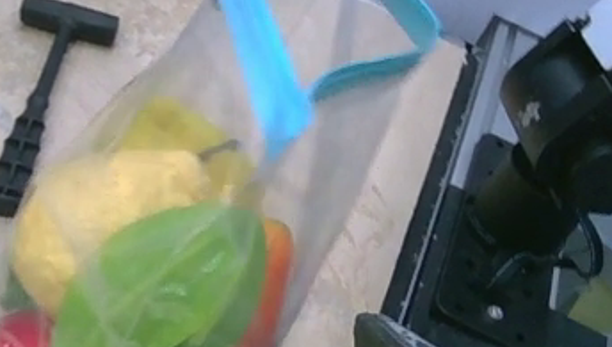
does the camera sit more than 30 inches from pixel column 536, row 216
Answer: nope
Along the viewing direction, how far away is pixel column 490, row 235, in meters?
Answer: Estimated at 0.532 meters.
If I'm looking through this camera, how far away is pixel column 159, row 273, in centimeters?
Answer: The depth is 25.9 centimeters.
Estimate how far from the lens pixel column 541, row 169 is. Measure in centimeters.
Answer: Depth: 46.9 centimeters.
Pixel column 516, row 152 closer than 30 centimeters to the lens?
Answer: nope
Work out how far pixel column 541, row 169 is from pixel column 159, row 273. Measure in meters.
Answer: They're about 0.281 meters apart.
